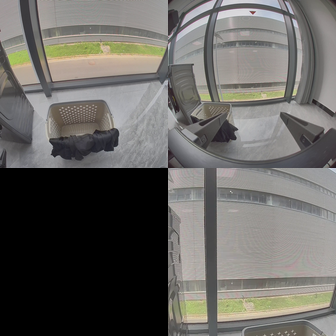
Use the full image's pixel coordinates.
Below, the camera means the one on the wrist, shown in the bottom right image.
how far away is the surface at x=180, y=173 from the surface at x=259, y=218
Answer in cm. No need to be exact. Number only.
66
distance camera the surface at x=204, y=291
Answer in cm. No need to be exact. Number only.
80
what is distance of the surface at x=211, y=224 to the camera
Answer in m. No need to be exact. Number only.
0.69
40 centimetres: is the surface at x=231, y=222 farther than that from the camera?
yes
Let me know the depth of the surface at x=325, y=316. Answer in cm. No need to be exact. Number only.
123
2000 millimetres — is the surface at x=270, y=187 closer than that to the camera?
yes
